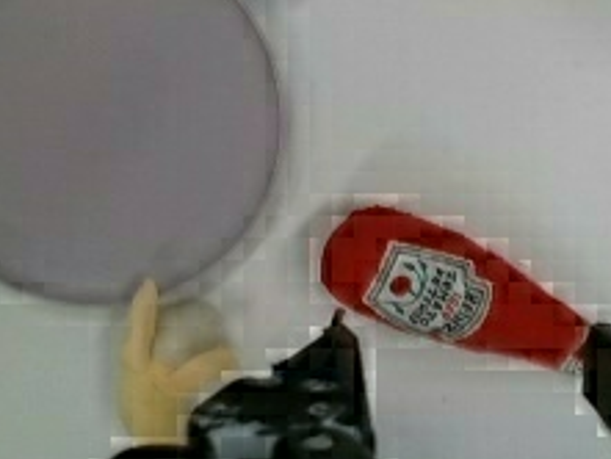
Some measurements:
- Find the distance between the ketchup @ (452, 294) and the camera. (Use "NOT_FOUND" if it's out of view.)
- 53.3 cm
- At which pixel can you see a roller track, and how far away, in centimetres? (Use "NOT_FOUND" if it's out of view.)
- NOT_FOUND
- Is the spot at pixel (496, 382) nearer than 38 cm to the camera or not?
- No
